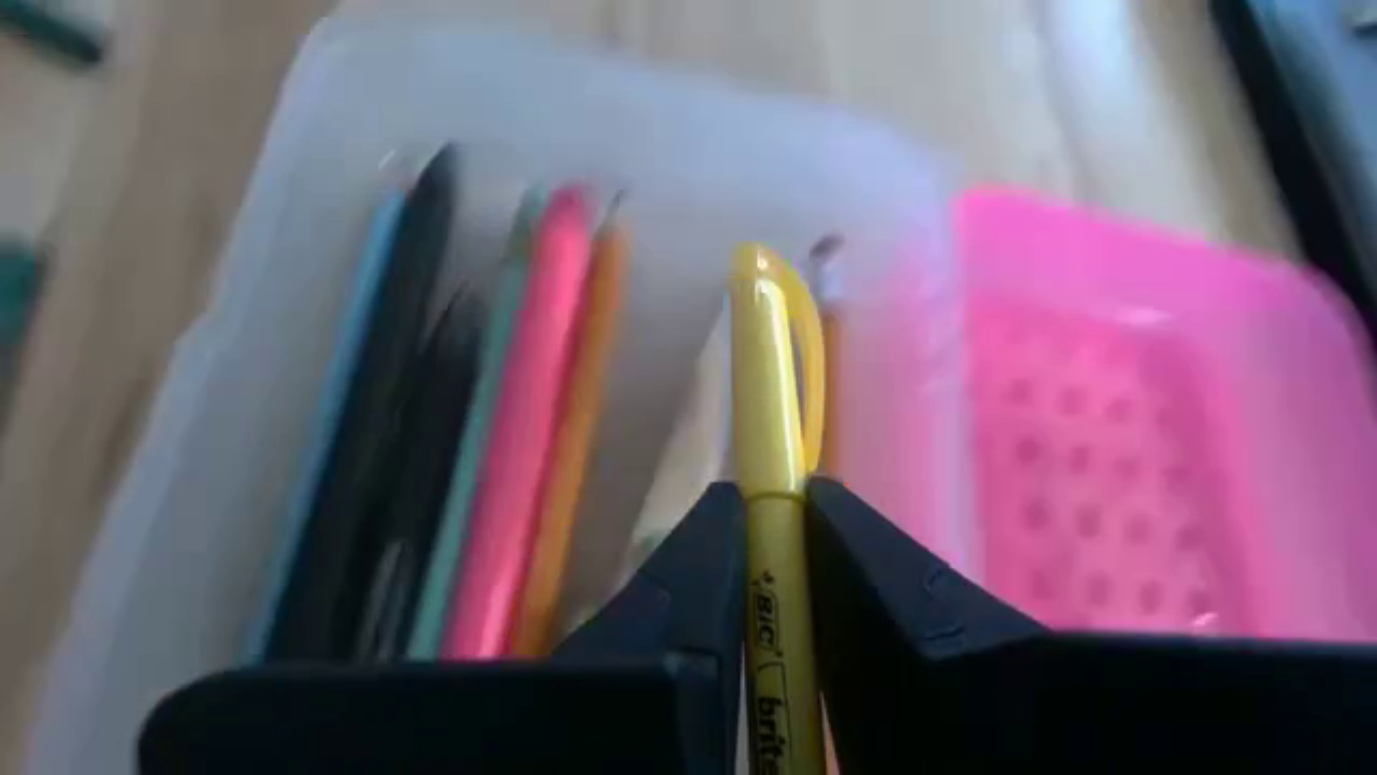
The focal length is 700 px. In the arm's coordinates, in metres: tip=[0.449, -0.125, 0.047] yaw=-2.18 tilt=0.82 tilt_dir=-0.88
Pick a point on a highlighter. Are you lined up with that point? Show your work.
Highlighter: at (775, 496)
Spot straight below the gripper: (690, 560)
Offset right in the picture ≈ -0.003 m
Offset up in the picture ≈ -0.001 m
Picture right, in the arm's axes = (cos(yaw), sin(yaw)) = (cos(-2.18), sin(-2.18)) = (-0.572, -0.820)
Picture up, in the arm's axes = (-sin(yaw), cos(yaw)) = (0.820, -0.572)
Move = offset right · picture right + offset up · picture up = -0.003 · (-0.572, -0.820) + (-0.001) · (0.820, -0.572) = (0.001, 0.003) m
Target = tip + move = (0.449, -0.125) + (0.001, 0.003) = (0.450, -0.122) m
Length of the move = √(0.001² + 0.003²) = 0.003 m
Lined up (within 0.02 m)? 0.003 < 0.02, so yes
